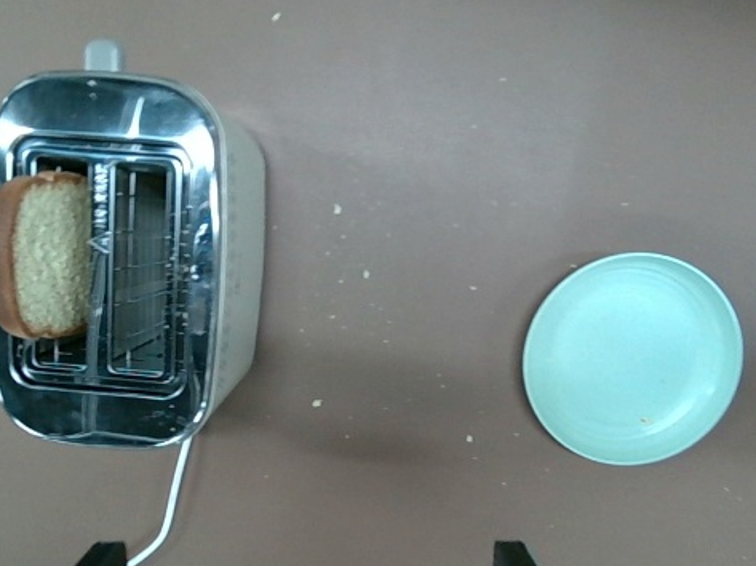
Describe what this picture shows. A silver and white toaster with a slice of bread sticking out of one slot sits at the left of a brownish surface scattered with crumbs, with a pale green plate to the right.
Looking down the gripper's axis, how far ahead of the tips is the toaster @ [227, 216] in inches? 10.0
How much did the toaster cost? Can't tell from the photo.
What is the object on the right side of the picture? A light green plate.
